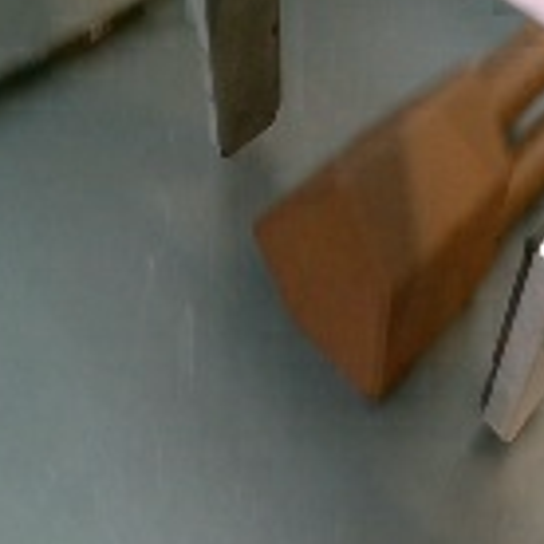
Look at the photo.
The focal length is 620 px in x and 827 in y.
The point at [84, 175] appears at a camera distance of 0.179 metres.
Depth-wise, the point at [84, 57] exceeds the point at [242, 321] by 0.063 metres.
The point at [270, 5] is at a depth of 0.163 metres.
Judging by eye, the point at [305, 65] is 0.206 metres from the camera.
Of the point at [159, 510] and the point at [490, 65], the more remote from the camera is the point at [490, 65].
